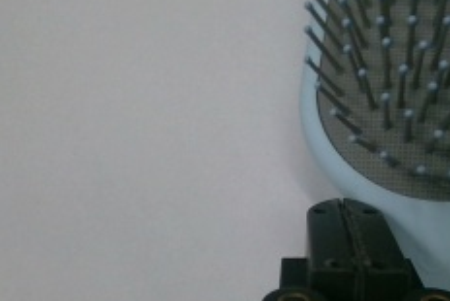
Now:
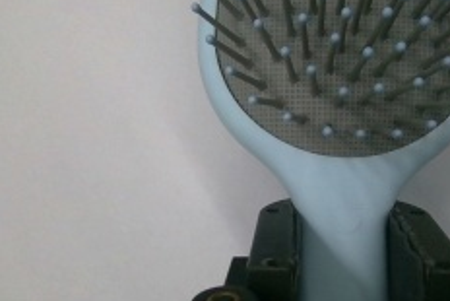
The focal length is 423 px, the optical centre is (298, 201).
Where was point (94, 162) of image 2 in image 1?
[132, 172]
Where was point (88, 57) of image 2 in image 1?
[127, 68]
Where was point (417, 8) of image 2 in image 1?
moved
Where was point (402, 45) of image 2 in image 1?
moved
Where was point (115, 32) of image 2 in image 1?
[155, 40]
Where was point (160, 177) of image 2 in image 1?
[202, 182]
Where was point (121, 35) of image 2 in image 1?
[160, 43]
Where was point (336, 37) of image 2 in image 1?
moved
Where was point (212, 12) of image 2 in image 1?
moved
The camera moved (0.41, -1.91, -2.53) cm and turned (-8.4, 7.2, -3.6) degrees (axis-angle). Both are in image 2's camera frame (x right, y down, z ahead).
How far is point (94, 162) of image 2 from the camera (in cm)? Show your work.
Match in image 1: (132, 172)
Lens distortion: small
Corrected for the turn = (132, 172) rotated by (8.4, -7.2, 3.6) degrees = (67, 92)
Parallax in y = 92 - 162 = -70 px
Pixels from centre = 92 - 201 = -109 px
Depth = (focal length * move down - pixels from centre * move ahead) / parallax = (423 * (-1.91) - (-109) * (-2.53)) / (-70) = (-807.93 - 275.77) / (-70) = -1083.7 / (-70) = 15.5 cm
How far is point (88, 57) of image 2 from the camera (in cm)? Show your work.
Match in image 1: (127, 68)
Lens distortion: small
Corrected for the turn = (127, 68) rotated by (8.4, -7.2, 3.6) degrees = (60, -29)
Parallax in y = -29 - 57 = -86 px
Pixels from centre = -29 - 201 = -230 px
Depth = (focal length * move down - pixels from centre * move ahead) / parallax = (423 * (-1.91) - (-230) * (-2.53)) / (-86) = (-807.93 - 581.9) / (-86) = -1389.83 / (-86) = 16.2 cm
